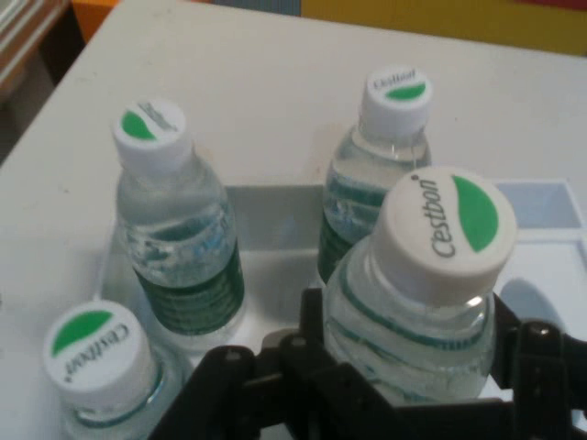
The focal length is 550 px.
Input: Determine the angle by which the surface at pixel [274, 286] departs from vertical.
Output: about 89 deg
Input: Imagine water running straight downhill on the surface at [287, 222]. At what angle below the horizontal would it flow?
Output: about 90 deg
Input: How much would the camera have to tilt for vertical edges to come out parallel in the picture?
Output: about 52 deg
